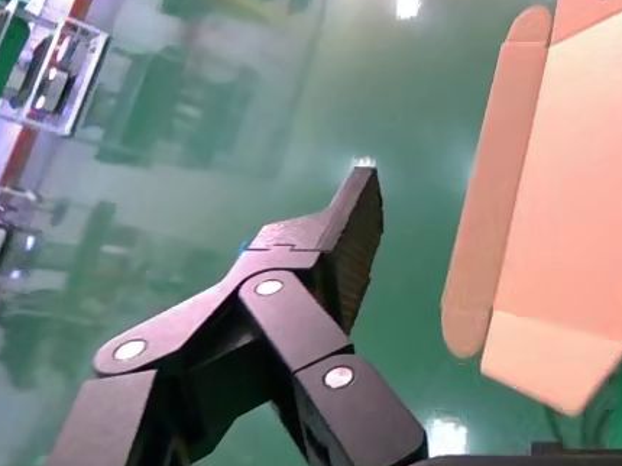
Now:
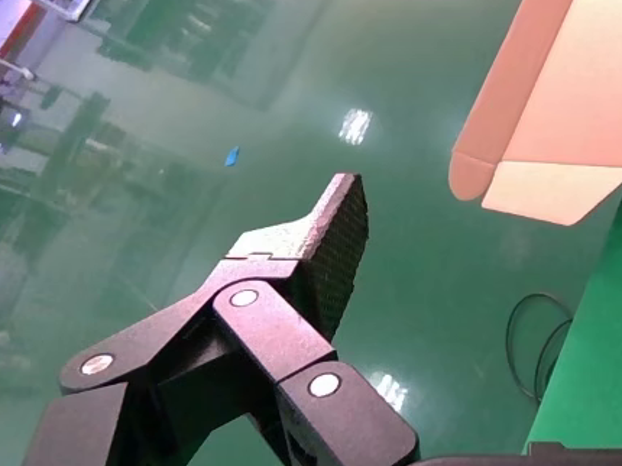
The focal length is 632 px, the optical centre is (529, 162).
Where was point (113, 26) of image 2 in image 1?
[106, 131]
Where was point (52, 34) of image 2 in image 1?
[48, 151]
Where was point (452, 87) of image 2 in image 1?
[443, 142]
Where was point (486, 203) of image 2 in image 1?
[484, 366]
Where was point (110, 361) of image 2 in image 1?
on the gripper
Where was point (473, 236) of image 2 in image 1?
hidden
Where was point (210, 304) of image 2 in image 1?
on the gripper
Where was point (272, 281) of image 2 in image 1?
on the gripper
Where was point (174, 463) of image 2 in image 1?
on the gripper
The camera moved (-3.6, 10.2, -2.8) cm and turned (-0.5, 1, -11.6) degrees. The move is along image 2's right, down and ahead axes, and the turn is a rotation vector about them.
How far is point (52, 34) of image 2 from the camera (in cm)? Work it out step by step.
Same point in image 1: (48, 151)
Lens distortion: too large to triangulate
Depth by eye ~ 501.2 cm
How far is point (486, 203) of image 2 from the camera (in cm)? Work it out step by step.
Same point in image 1: (484, 366)
Lens distortion: small
Without the rotation = (484, 366) rotated by (0.5, -1, 11.6) degrees = (434, 346)
Parallax in y = 346 - 203 = 143 px
Pixels from centre = 346 - 162 = 184 px
Depth = (focal length * move down - pixels from centre * move ahead) / parallax = (632 * 10.2 - 184 * (-2.8)) / 143 = (6446.4 - (-515.2)) / 143 = 6961.6 / 143 = 48.7 cm
